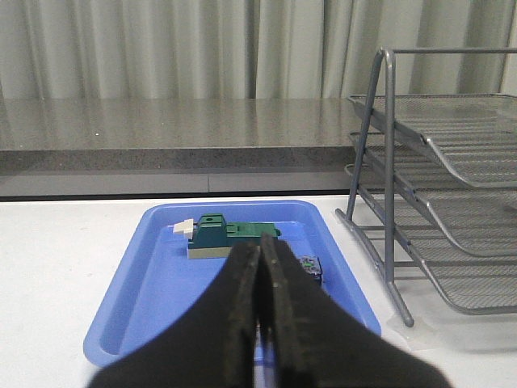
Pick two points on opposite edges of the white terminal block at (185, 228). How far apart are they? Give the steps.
Real size ≈ 2.8 cm
Endpoints: (173, 228), (193, 228)
Size in pixels = 193 - 173 = 20 px
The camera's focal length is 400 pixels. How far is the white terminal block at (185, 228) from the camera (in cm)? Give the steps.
Distance = focal length × real size / size in pixels = 400 × 2.8 / 20 = 56.0 cm
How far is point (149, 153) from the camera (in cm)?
69.8
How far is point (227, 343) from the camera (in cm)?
6.6
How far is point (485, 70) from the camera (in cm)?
135.0
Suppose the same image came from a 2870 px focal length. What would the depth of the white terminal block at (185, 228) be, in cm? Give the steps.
Distance = focal length × real size / size in pixels = 2870 × 2.8 / 20 = 401.8 cm
